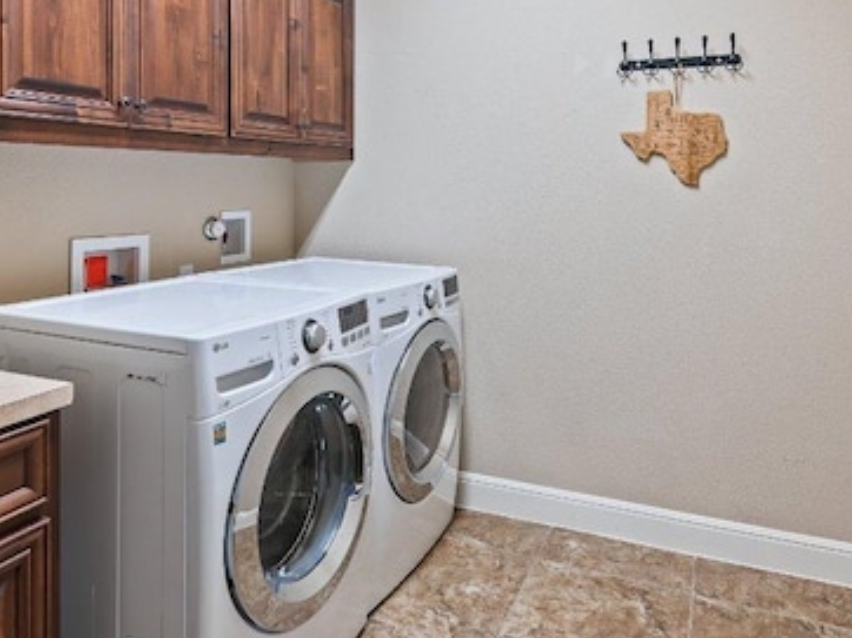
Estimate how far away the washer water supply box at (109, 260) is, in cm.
223.0
